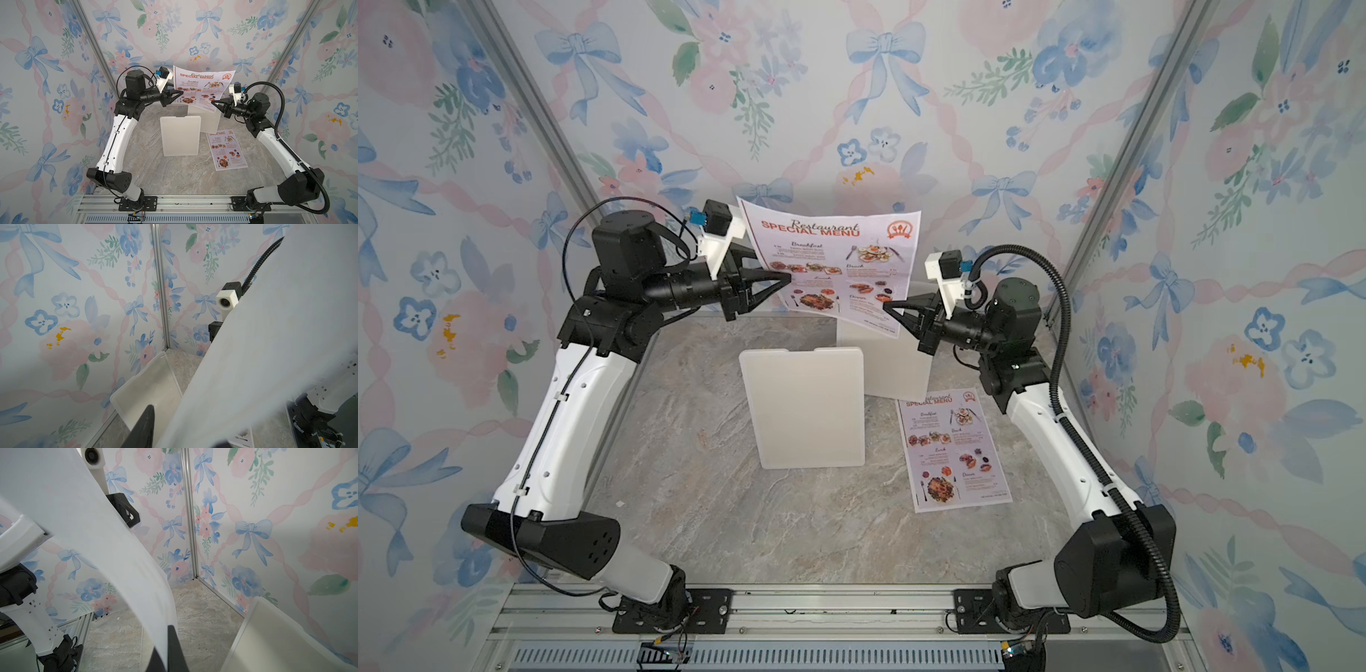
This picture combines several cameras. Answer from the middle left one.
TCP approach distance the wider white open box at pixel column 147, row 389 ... 0.245 m.
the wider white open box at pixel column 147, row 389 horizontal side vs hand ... Left.
